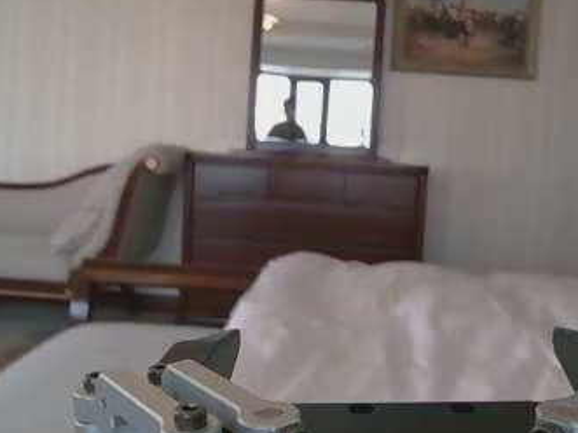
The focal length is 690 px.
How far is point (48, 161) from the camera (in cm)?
371.3
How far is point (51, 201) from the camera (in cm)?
358.0
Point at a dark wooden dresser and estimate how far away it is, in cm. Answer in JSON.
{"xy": [255, 206], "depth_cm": 328.2}
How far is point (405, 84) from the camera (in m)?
3.786
